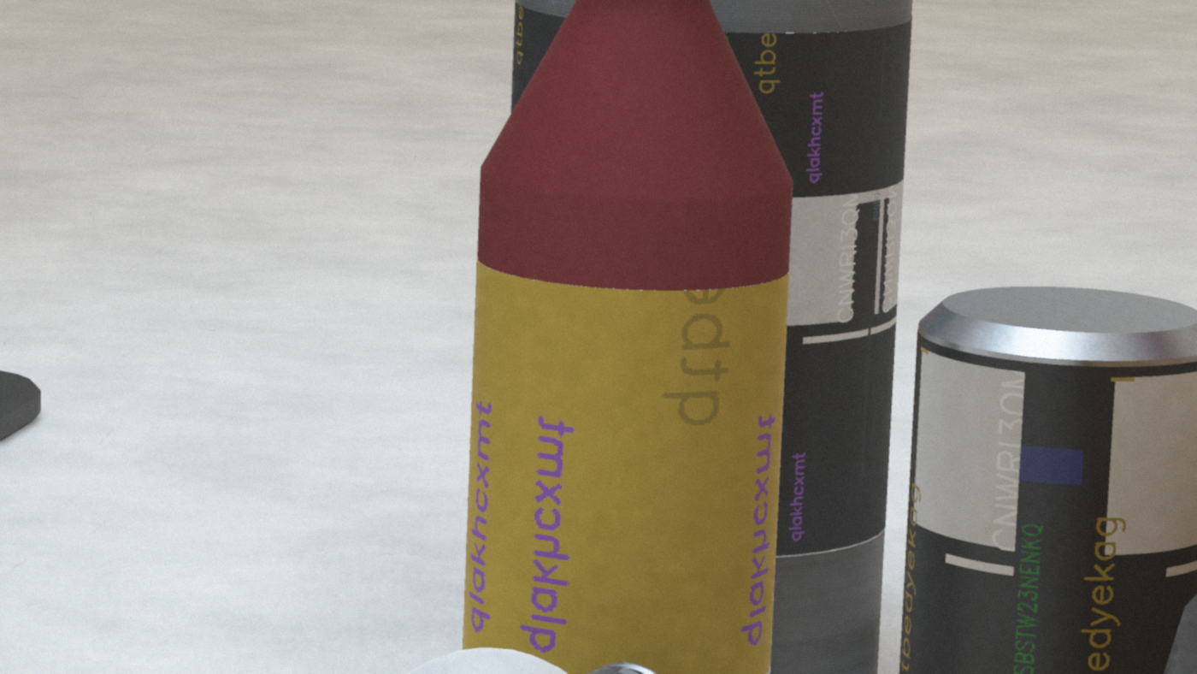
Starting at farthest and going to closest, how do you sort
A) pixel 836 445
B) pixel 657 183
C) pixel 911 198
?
pixel 911 198 → pixel 836 445 → pixel 657 183

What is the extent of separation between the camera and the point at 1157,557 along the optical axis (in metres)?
0.841

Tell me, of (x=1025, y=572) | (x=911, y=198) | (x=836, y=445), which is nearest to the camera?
(x=1025, y=572)

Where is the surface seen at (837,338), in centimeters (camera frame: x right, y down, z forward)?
(5.2, 0.0, 107.7)

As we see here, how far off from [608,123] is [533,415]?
0.201ft

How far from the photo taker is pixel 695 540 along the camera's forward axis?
100.2cm

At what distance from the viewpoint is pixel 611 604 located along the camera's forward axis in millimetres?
1001

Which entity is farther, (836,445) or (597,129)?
(836,445)

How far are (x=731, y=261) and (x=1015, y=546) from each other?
6.71 inches

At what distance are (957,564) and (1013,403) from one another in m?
0.031

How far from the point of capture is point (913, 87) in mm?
2177

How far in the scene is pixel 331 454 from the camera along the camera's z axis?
1360mm

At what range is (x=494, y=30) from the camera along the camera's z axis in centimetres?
231.9

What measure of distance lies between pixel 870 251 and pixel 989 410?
0.246 metres

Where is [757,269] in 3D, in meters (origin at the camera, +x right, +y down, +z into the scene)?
(0.032, -0.014, 1.001)

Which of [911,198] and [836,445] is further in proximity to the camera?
[911,198]

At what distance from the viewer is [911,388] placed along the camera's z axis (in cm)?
148.8

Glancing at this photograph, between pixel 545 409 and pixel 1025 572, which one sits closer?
pixel 1025 572

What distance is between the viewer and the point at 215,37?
88.65 inches

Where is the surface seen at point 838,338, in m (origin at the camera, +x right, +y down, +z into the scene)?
(0.052, 0.000, 1.077)

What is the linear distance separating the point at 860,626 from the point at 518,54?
14.8cm

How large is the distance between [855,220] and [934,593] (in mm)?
235

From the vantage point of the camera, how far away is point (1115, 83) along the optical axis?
221.9 cm
